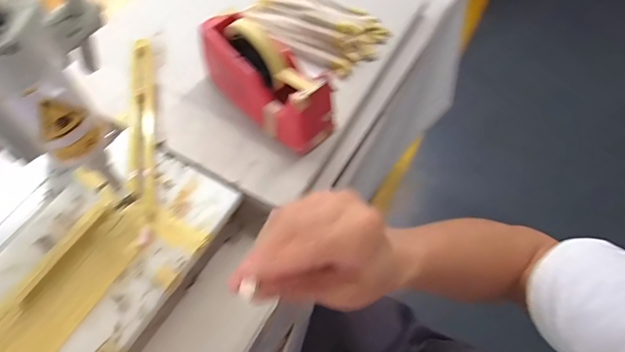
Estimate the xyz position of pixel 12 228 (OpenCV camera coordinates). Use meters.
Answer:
(-0.426, 0.074, 0.529)

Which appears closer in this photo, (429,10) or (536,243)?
(536,243)

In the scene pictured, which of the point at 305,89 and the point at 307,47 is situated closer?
the point at 305,89

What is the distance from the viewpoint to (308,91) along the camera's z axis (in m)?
0.443

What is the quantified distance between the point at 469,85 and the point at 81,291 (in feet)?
4.987

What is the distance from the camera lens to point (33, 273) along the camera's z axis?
0.427 m

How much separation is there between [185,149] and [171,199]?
0.075 metres

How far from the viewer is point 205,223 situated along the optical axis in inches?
18.35

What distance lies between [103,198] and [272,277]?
33.3 cm

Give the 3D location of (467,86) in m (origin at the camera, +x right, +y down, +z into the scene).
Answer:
(0.592, -0.347, 1.589)

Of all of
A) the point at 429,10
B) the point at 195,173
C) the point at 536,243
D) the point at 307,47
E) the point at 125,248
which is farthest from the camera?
the point at 429,10

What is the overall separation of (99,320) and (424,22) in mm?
662

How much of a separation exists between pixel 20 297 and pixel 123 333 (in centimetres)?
12.8

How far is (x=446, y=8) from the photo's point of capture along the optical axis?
741 mm

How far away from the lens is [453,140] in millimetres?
1751

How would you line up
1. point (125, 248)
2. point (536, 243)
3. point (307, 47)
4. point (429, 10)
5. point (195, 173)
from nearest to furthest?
point (536, 243) → point (125, 248) → point (195, 173) → point (307, 47) → point (429, 10)

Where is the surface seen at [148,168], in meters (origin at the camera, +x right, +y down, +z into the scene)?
(-0.210, -0.009, 0.489)

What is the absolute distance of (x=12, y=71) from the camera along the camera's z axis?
250mm

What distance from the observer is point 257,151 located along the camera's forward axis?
0.511 metres

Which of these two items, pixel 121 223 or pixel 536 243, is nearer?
pixel 536 243

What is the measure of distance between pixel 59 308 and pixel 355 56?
0.502 m

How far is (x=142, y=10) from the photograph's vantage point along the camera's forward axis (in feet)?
2.356

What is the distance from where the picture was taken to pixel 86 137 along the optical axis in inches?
12.95
